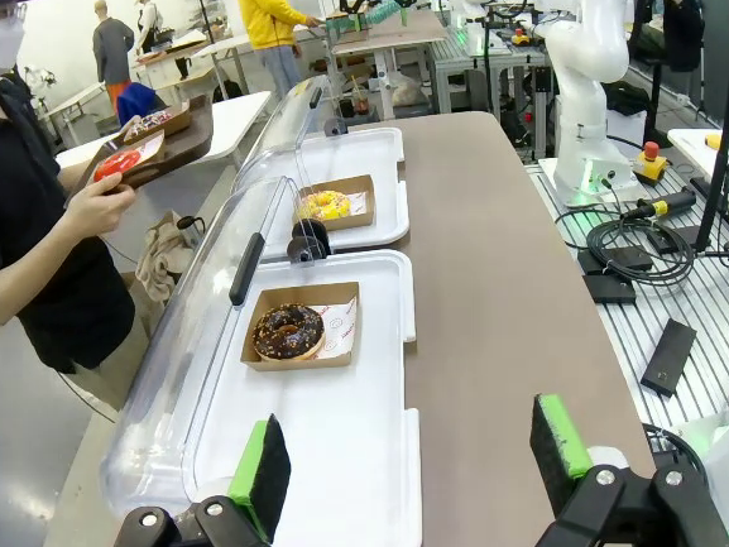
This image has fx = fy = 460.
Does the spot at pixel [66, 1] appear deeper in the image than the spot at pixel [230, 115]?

yes

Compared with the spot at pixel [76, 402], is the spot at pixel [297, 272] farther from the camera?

no

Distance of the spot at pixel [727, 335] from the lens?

roughly 24.6 inches

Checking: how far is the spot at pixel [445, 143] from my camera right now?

roughly 38.7 inches

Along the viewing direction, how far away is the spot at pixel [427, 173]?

roughly 35.0 inches

